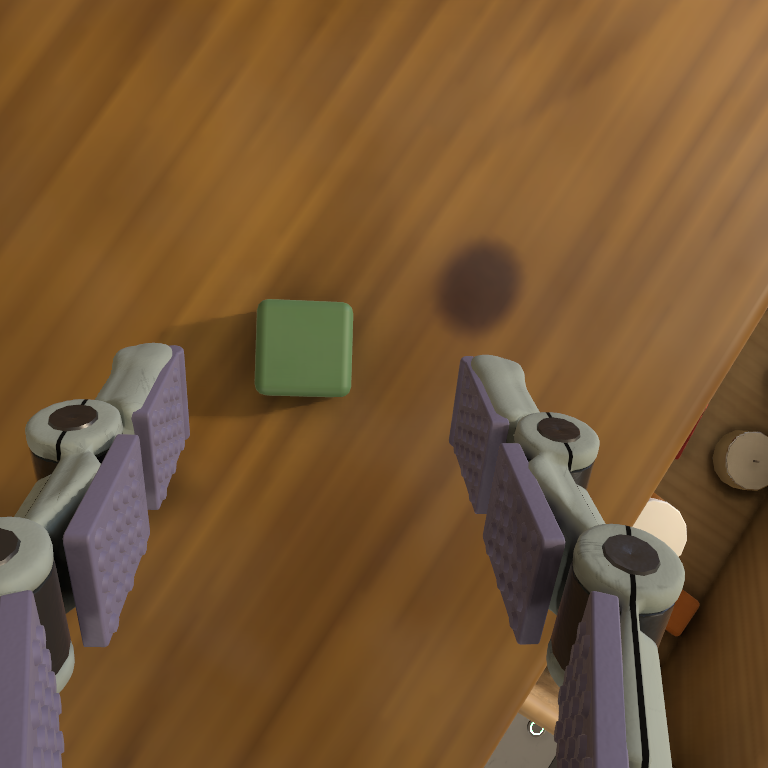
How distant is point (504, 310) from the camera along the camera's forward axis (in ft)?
0.689

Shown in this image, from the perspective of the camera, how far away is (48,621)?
9.1cm

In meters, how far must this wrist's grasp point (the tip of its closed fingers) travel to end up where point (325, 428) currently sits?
0.065

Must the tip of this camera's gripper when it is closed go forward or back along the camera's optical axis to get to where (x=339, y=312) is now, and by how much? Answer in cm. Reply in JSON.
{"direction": "forward", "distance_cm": 4.6}

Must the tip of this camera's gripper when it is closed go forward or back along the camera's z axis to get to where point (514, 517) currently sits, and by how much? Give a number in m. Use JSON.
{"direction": "back", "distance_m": 0.028}

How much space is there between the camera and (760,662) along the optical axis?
37.1cm

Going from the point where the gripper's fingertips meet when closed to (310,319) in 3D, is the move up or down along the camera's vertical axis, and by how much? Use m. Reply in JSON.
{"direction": "up", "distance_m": 0.027}

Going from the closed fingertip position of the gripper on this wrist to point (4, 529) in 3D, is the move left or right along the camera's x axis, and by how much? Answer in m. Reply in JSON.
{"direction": "left", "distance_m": 0.038}

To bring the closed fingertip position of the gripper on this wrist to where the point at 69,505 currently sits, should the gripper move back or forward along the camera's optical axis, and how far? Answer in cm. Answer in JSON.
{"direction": "back", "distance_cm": 3.8}

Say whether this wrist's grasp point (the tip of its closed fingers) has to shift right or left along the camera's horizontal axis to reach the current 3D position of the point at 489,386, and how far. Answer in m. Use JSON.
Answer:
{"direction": "right", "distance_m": 0.034}

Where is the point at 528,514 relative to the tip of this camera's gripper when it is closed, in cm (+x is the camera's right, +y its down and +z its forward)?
(3.4, 1.0, -3.4)

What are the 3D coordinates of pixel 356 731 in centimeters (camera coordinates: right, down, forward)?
(-0.8, 10.2, 20.3)

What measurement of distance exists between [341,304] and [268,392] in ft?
0.101

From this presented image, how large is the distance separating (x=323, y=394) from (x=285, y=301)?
27 millimetres

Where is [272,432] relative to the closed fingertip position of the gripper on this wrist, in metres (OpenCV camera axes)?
(-0.020, 0.004, 0.063)

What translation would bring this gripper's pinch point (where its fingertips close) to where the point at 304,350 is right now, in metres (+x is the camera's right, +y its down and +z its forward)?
(-0.009, -0.019, 0.044)

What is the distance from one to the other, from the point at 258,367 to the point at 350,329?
2.7cm

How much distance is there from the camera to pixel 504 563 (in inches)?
4.51

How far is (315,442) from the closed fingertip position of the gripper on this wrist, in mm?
65

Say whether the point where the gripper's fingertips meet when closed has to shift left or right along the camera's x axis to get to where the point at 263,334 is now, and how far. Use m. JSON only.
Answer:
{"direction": "left", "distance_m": 0.020}
